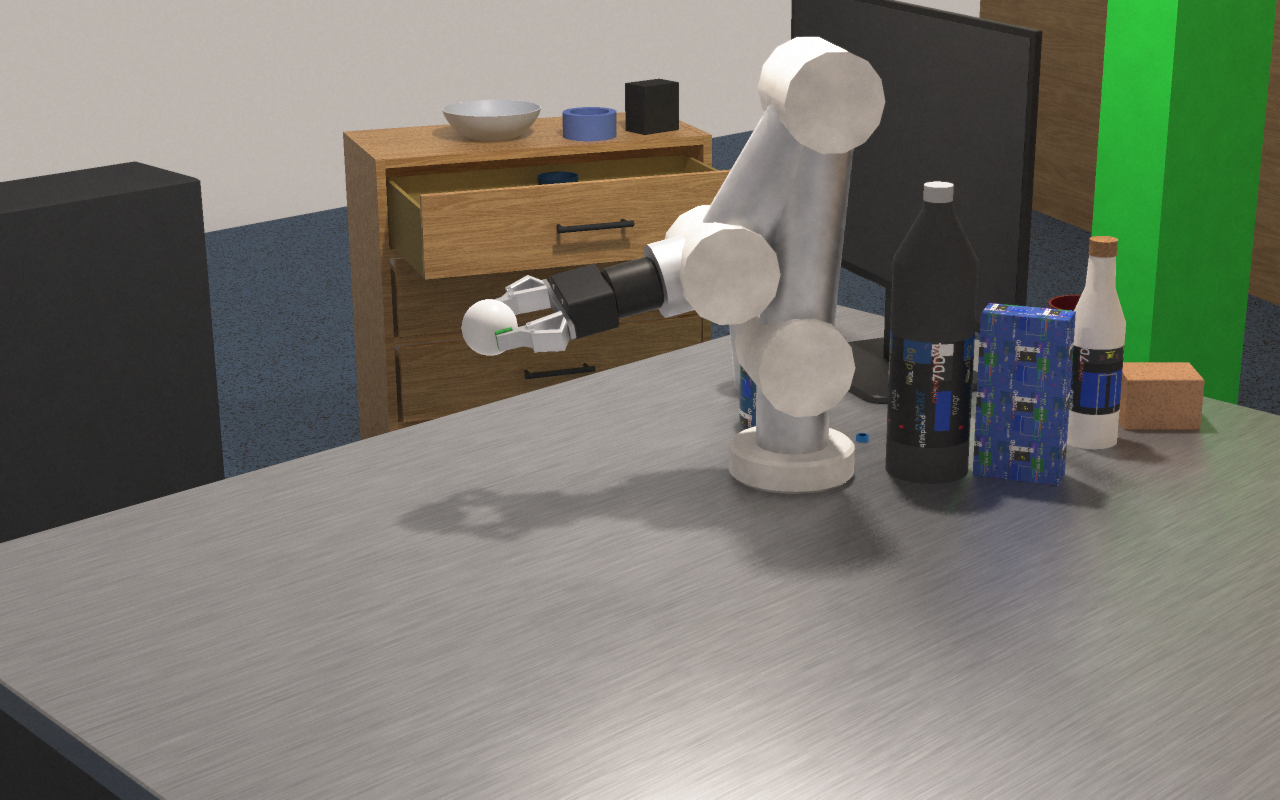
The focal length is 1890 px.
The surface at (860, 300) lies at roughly 18.8 ft from the camera.
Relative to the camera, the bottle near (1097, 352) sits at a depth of 6.7 ft.
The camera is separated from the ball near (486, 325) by 6.2 ft.
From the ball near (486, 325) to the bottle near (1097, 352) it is 2.2 ft.
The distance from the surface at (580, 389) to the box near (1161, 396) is 2.2 ft.
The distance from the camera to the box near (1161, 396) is 7.0 ft.
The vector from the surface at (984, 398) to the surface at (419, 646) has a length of 2.3 ft.
